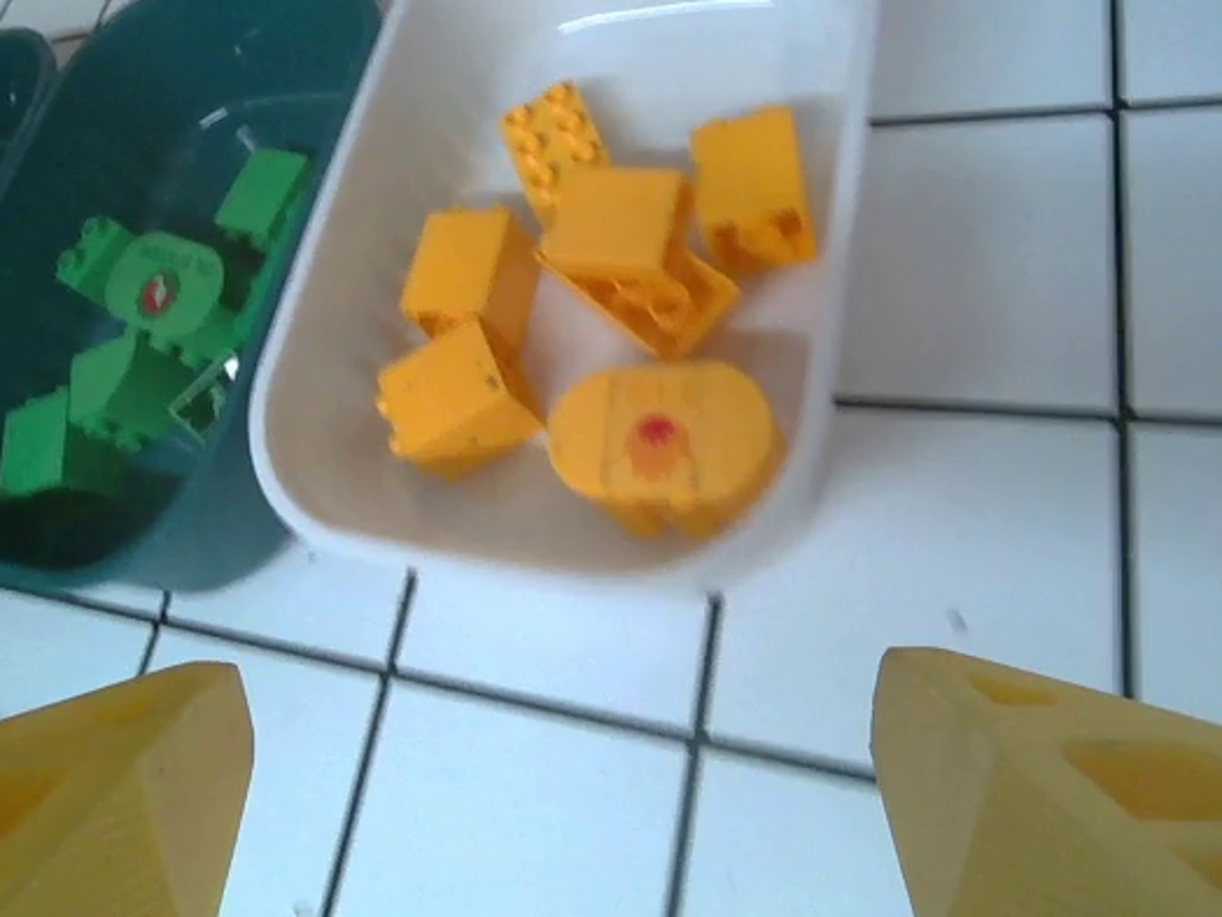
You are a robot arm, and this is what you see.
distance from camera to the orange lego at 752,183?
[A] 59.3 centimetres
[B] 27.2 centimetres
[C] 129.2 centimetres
B
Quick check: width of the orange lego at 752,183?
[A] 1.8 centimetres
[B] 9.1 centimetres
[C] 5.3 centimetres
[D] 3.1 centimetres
D
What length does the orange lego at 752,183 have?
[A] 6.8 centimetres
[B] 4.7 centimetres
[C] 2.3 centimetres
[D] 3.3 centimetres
B
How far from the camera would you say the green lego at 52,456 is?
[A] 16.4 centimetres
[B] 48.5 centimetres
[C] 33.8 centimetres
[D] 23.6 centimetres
C
